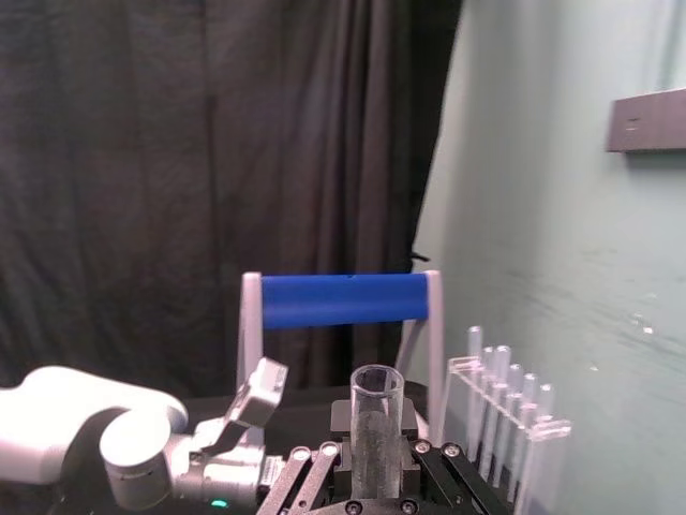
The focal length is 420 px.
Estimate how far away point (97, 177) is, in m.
1.173
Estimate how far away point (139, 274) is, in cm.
123.0
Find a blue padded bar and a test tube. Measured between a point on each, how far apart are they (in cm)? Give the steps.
Blue padded bar: at (296, 300), depth ≈ 58.6 cm
Test tube: at (377, 385), depth ≈ 14.8 cm
Offset across the image ≈ 8.2 cm
Depth offset = 58.6 - 14.8 = 43.8 cm
Distance = √(offset across the image² + depth offset²) = √(8.2² + 43.8²) = 44.6 cm
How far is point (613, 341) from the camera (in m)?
0.753
